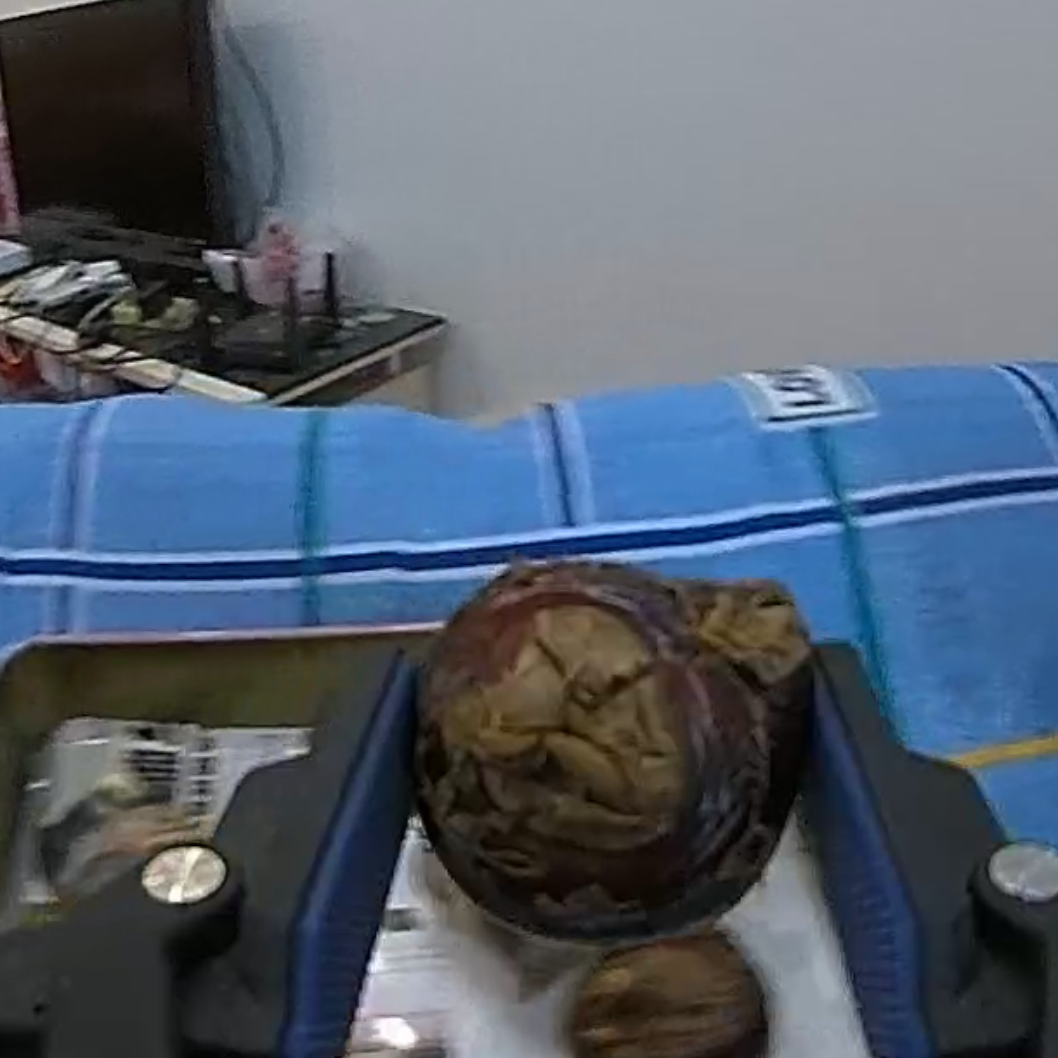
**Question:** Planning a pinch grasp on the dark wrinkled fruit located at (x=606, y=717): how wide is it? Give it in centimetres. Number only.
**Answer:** 3.9

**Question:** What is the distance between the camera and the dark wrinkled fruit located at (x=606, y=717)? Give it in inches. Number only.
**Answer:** 3.9

